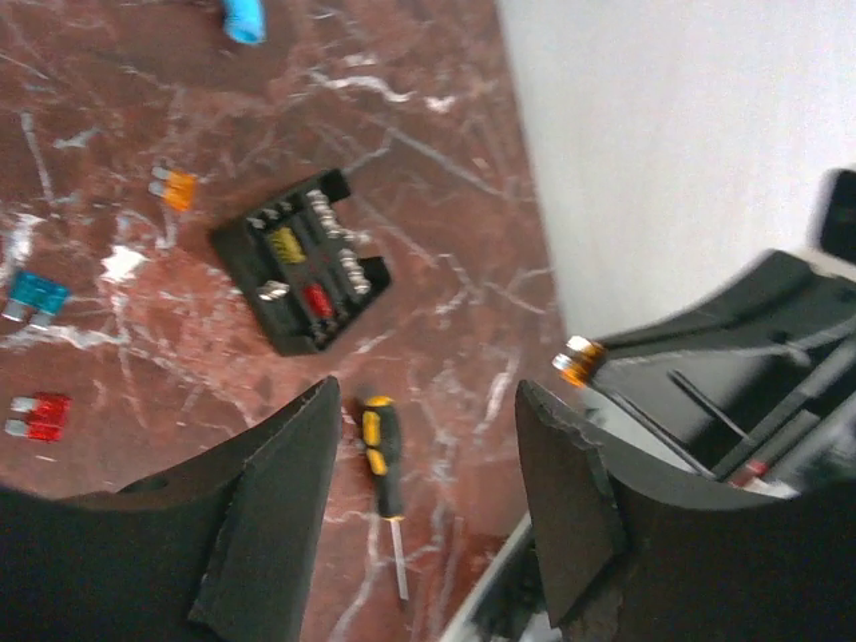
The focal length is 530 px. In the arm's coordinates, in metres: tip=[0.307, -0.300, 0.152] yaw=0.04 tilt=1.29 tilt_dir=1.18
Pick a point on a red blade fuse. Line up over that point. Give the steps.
Red blade fuse: at (46, 411)
Spot straight below the gripper: (134, 397)
Gap right in the picture ≈ -0.035 m
Gap up in the picture ≈ -0.007 m
Picture right, in the arm's axes = (cos(yaw), sin(yaw)) = (cos(0.04), sin(0.04)) = (0.999, 0.040)
Picture up, in the arm's axes = (-sin(yaw), cos(yaw)) = (-0.040, 0.999)
Move = gap right × picture right + gap up × picture up = -0.035 × (0.999, 0.040) + (-0.007) × (-0.040, 0.999) = (-0.035, -0.008) m
New position = tip + move = (0.307, -0.300) + (-0.035, -0.008) = (0.272, -0.308) m
Length of the move = √((-0.035)² + (-0.008)²) = 0.036 m
Lined up to begin with (within 0.02 m)? 0.036 ≥ 0.02, so no
